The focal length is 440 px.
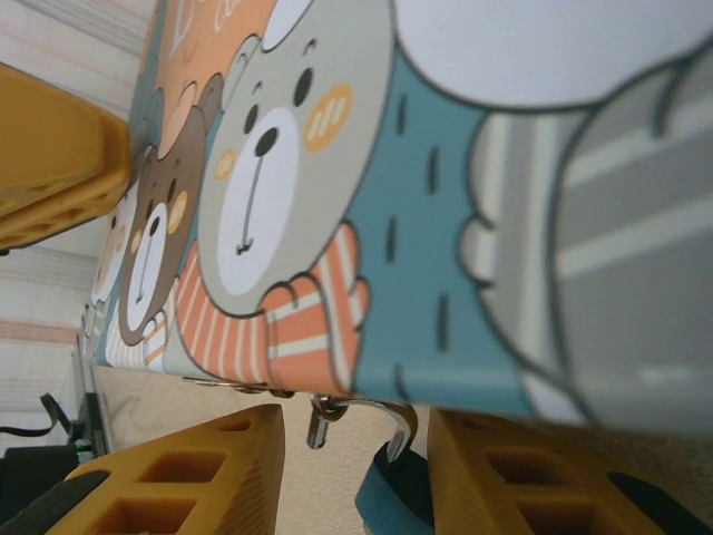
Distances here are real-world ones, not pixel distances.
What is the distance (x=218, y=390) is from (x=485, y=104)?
0.723ft

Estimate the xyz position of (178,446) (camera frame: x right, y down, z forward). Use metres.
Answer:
(-0.029, 0.030, 0.073)

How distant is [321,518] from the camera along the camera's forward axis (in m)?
0.142

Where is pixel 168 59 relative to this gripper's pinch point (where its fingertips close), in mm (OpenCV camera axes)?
(-49, -88, 20)

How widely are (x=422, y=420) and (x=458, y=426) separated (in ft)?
0.133

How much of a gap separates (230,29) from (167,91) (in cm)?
3.8

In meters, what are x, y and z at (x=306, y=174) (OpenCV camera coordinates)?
(-0.005, -0.009, 0.044)

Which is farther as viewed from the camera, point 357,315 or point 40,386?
point 40,386

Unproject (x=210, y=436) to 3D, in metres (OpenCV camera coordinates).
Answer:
(-0.025, 0.030, 0.075)

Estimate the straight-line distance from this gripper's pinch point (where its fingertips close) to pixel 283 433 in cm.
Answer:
1.6

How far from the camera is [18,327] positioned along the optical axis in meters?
0.595

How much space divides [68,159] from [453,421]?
0.098 meters

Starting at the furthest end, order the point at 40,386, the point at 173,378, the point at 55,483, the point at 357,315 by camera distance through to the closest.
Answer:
1. the point at 40,386
2. the point at 55,483
3. the point at 173,378
4. the point at 357,315

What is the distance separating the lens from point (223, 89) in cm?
7.3

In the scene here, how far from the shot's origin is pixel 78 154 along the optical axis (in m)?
0.098

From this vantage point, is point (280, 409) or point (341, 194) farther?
point (280, 409)

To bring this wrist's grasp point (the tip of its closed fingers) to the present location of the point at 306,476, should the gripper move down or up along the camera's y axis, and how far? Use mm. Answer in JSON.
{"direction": "down", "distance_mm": 40}

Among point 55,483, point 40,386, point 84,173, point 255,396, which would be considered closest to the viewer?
point 84,173

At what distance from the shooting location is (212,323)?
0.181 feet

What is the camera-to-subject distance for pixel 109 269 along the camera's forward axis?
0.396ft

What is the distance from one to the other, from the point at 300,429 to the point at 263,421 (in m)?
0.086

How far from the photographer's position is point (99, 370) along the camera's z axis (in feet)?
1.532

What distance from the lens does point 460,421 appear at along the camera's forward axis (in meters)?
0.081

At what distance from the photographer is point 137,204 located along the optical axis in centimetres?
10.8

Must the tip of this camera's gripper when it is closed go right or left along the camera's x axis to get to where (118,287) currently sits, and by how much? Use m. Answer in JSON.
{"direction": "left", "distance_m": 0.058}

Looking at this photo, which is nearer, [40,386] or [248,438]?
[248,438]

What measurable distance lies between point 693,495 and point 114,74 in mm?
689
